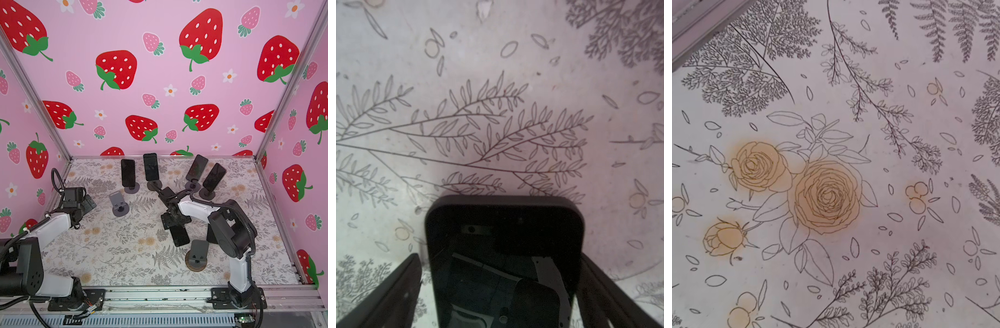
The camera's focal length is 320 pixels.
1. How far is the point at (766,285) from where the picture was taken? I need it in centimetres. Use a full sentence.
The point at (766,285) sits 16.6cm from the camera.
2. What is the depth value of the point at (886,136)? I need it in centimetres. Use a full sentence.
The camera sees the point at (886,136) at a depth of 19.3cm.
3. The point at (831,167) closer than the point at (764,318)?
No.
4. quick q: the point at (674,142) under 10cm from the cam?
No.
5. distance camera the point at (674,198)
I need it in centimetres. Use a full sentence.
The distance between the lens and the point at (674,198) is 18.1cm.
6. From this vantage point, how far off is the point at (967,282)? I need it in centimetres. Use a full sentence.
The camera sees the point at (967,282) at a depth of 16.6cm.
